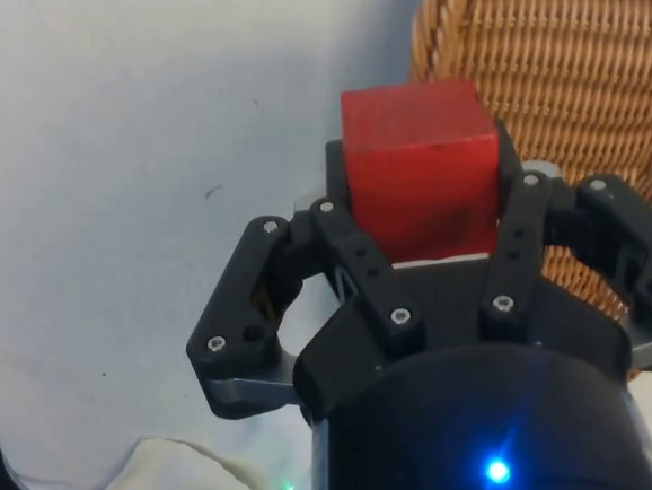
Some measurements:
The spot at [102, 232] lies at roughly 0.461 metres from the camera.
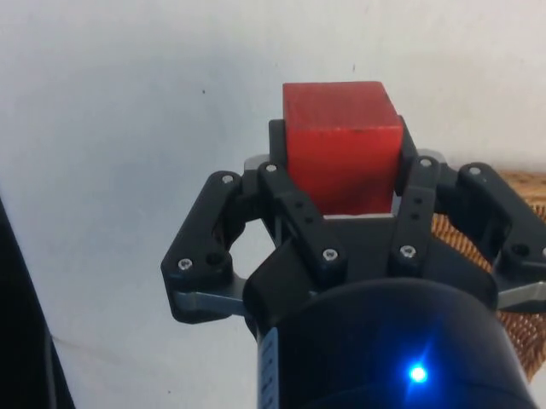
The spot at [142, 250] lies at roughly 0.493 metres from the camera.
